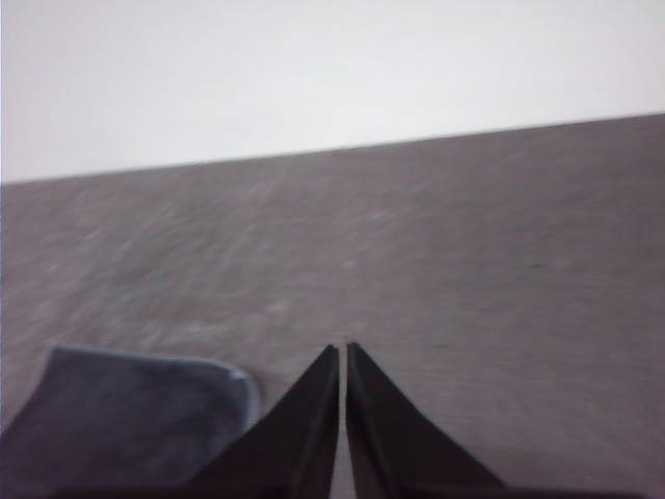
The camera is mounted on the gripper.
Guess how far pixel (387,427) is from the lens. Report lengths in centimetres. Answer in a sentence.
In camera coordinates, pixel (387,427) has a depth of 8.2 centimetres.
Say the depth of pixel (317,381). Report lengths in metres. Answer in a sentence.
Relative to the camera, pixel (317,381) sits at a depth of 0.102 metres.
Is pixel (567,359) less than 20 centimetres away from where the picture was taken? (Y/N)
N.
